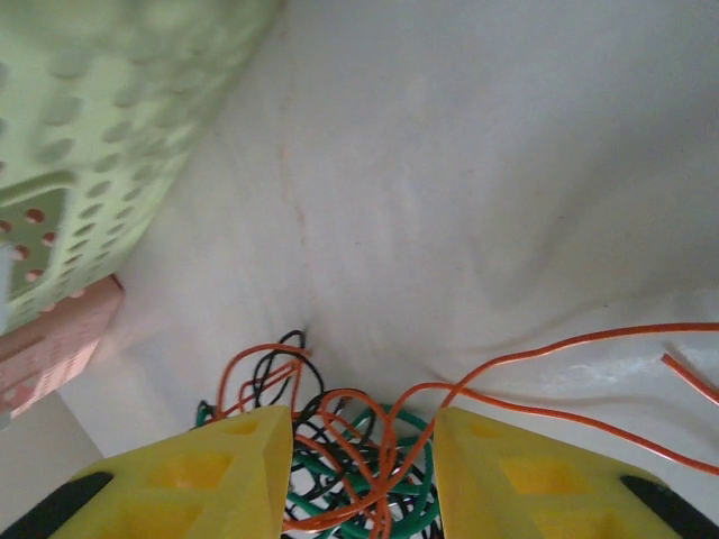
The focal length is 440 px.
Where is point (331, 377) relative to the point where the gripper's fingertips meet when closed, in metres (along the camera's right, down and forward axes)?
(-0.011, 0.009, 0.078)

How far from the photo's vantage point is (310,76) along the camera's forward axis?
0.116m

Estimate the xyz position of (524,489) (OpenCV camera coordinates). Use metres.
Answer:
(0.028, 0.037, 0.073)

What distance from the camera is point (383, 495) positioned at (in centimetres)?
11.7

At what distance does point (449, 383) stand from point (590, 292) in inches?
2.11

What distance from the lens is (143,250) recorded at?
22.1cm

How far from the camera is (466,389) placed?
0.132 m

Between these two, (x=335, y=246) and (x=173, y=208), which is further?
(x=173, y=208)

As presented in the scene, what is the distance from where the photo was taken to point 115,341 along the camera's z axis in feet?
1.030

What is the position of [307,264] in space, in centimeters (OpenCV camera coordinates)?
(-1.7, -0.2, 15.1)

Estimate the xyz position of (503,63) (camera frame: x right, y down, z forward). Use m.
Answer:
(0.029, -0.041, 0.087)

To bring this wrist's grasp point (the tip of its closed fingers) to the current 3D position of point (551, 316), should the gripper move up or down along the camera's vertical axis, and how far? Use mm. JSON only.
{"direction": "up", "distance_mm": 22}

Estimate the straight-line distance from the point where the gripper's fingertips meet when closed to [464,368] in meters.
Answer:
0.047

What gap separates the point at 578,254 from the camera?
9.5 cm

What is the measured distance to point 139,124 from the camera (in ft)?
0.375

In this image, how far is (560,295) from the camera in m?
0.102

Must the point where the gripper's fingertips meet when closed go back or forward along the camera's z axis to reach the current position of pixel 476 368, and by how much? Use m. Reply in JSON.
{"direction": "forward", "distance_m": 0.031}

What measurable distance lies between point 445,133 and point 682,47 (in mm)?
45

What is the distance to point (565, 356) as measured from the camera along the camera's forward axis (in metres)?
0.108

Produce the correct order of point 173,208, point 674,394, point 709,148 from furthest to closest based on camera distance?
point 173,208 > point 674,394 > point 709,148

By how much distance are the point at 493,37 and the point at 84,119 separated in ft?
0.290

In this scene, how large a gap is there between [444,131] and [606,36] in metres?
0.035

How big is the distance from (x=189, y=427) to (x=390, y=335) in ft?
0.726

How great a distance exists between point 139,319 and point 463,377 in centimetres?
21.1

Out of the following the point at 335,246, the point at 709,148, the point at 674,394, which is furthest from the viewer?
the point at 335,246

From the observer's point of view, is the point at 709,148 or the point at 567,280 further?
the point at 567,280

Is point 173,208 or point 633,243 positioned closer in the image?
point 633,243
